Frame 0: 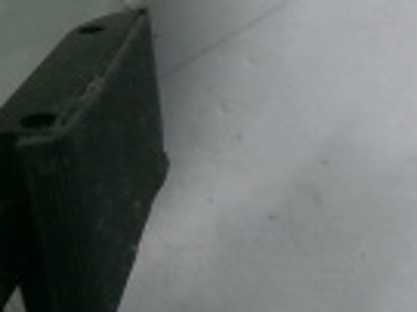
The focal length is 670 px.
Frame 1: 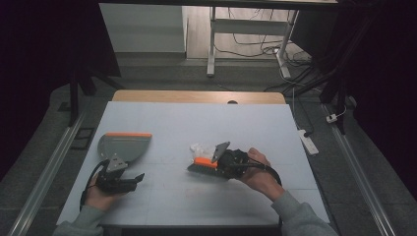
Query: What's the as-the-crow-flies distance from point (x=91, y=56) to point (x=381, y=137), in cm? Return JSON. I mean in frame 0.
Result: {"result_cm": 6.7}
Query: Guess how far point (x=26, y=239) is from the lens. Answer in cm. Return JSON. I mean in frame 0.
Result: {"result_cm": 8.4}
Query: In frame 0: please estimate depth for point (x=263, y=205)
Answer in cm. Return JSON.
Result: {"result_cm": 13.6}
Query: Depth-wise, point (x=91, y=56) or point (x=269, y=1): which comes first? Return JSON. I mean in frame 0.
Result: {"result": "point (x=91, y=56)"}
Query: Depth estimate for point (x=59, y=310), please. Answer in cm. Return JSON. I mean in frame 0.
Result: {"result_cm": 8.7}
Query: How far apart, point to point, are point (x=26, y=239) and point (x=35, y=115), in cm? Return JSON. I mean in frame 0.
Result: {"result_cm": 1.5}
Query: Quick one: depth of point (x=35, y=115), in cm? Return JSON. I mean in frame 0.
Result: {"result_cm": 8.3}
